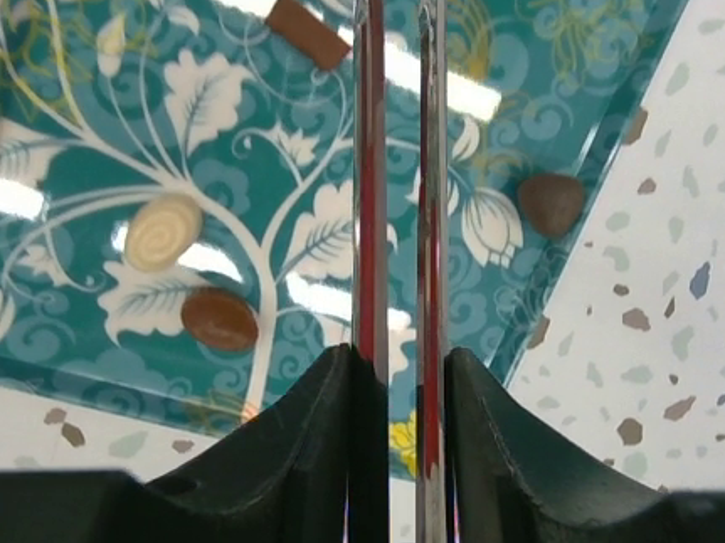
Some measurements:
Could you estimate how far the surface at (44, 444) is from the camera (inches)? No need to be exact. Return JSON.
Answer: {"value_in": 13}
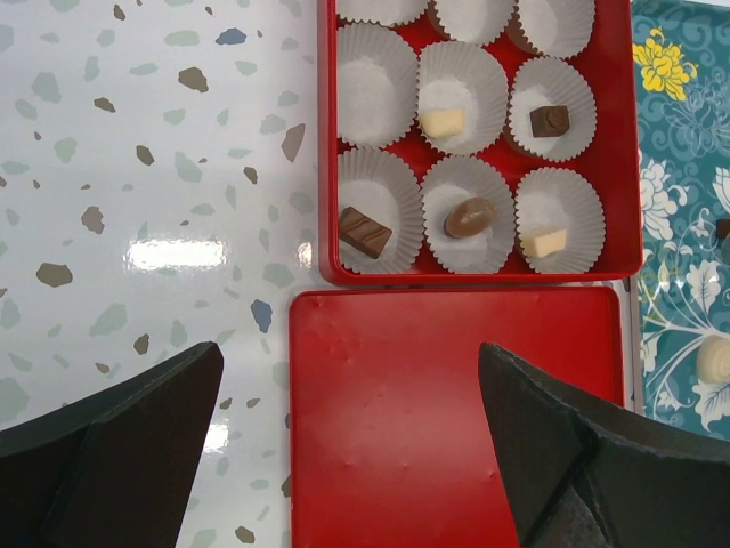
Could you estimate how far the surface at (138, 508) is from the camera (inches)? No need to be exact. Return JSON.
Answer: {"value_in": 4}
